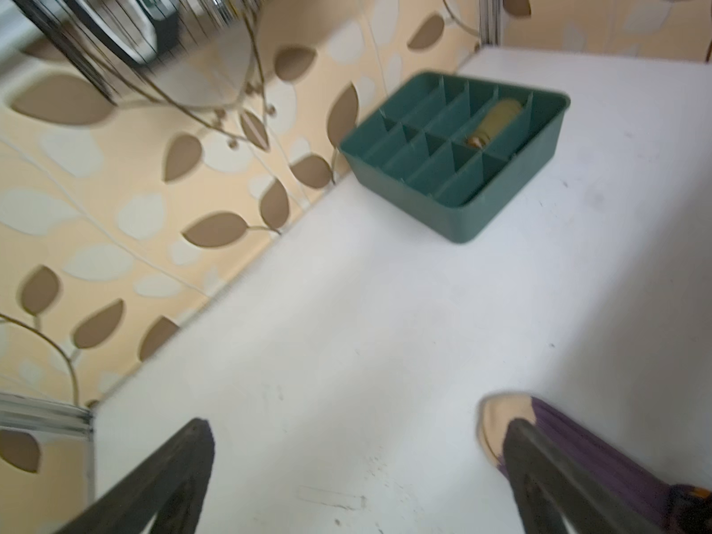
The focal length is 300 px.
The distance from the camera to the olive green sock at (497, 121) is 0.450 m.
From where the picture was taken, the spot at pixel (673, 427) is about 0.259 m away.
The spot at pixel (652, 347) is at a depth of 0.293 m.
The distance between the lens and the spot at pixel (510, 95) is 0.463 m.
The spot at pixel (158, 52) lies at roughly 0.303 m from the camera.
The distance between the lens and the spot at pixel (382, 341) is 0.411 m.
